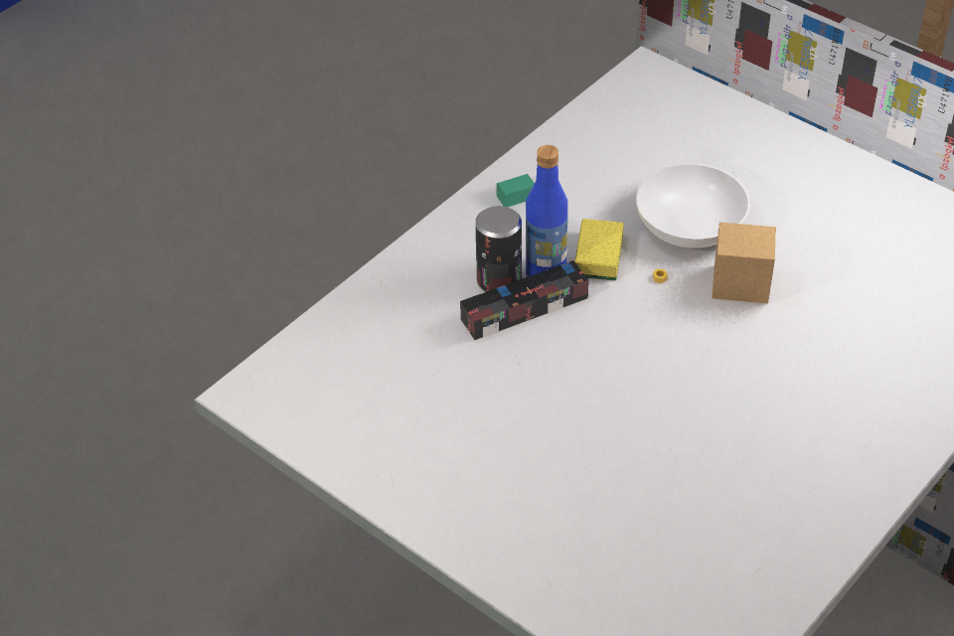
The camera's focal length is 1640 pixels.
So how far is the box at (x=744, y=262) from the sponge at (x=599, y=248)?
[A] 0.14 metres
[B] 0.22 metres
[B]
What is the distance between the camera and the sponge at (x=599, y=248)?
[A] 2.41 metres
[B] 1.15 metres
[A]
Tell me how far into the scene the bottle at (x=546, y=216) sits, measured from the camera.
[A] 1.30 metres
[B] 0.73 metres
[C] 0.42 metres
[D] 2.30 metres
[D]
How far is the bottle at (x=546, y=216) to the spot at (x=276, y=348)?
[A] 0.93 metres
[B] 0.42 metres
[B]
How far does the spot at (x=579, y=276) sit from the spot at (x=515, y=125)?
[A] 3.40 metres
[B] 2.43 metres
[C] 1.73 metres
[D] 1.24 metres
[C]
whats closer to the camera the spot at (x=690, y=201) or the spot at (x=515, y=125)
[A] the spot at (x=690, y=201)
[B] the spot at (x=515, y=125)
[A]
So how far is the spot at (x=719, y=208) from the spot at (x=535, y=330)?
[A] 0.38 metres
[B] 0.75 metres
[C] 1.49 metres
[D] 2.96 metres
[A]
